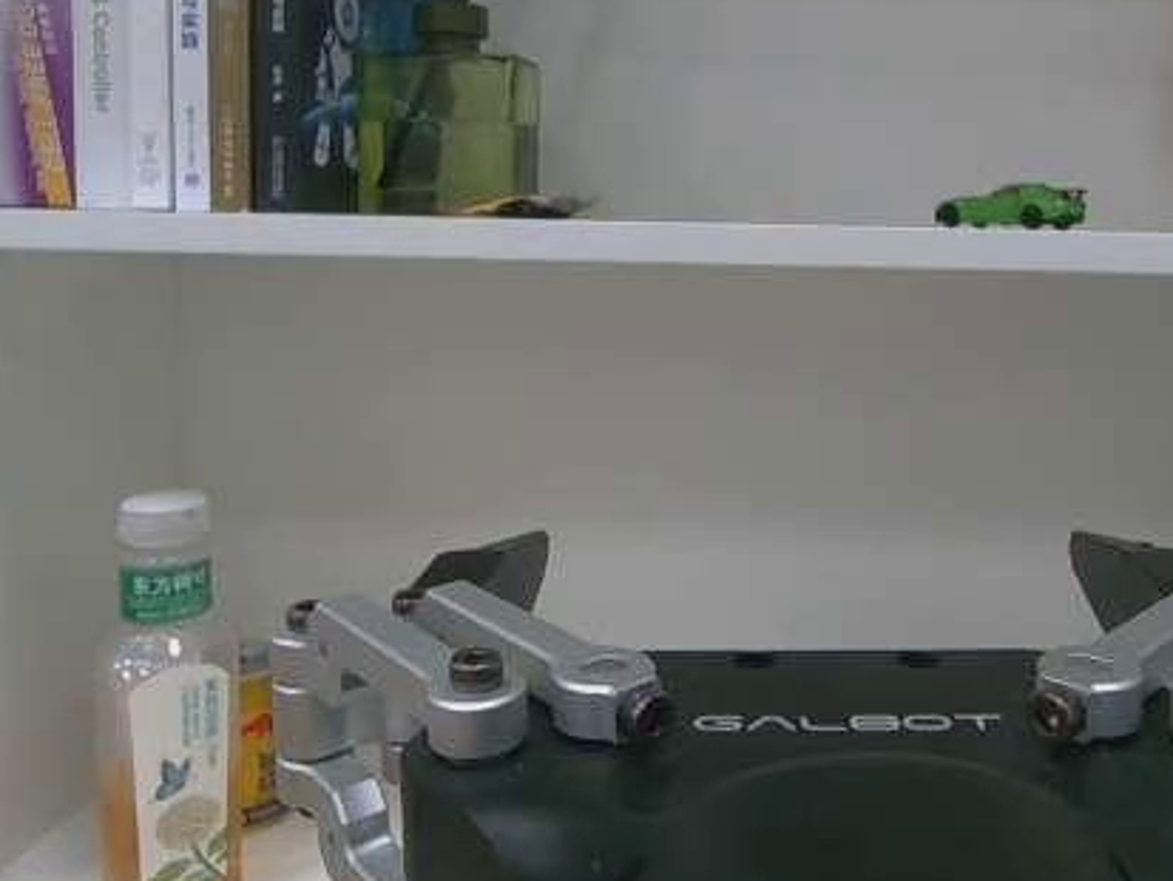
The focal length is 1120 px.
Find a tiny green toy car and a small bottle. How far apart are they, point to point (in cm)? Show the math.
Tiny green toy car: at (1023, 203), depth ≈ 58.9 cm
Small bottle: at (171, 657), depth ≈ 53.7 cm
Gap in the image plane ≈ 47.9 cm
Depth gap = 58.9 - 53.7 = 5.2 cm
Straight-line distance = sqrt(gap in the image plane^2 + depth gap^2) = sqrt(47.9^2 + 5.2^2) = 48.2 cm
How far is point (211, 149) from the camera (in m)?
0.55
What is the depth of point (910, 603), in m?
0.76
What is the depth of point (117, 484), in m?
0.68
